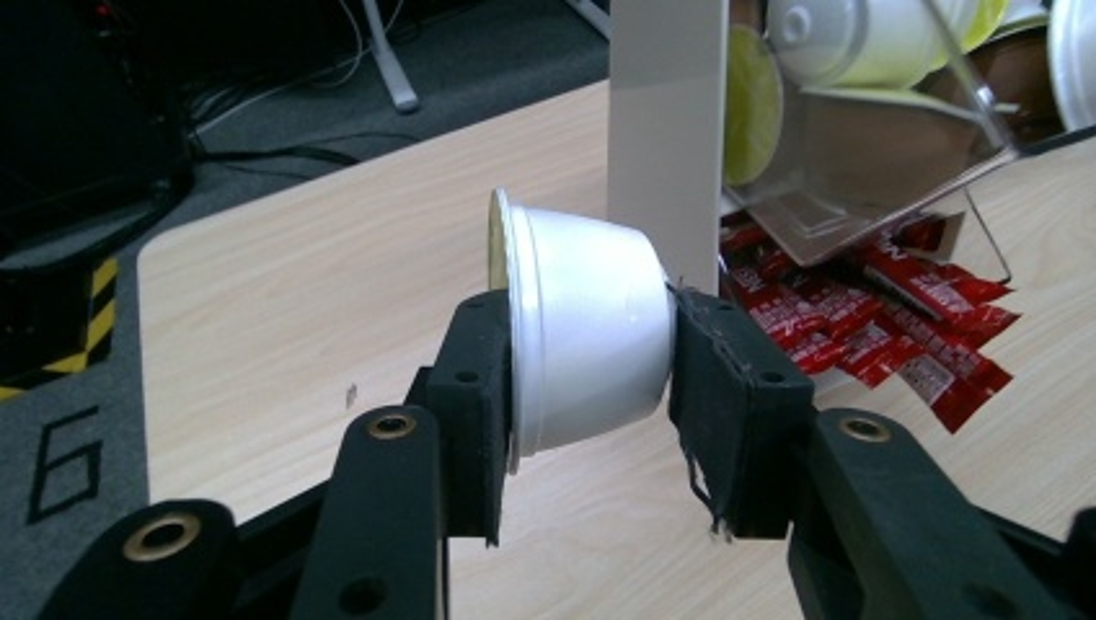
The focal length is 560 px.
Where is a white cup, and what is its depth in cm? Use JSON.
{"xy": [577, 264], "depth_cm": 9.7}
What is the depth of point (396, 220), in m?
0.42
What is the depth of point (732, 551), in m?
0.25
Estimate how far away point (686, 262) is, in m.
0.24
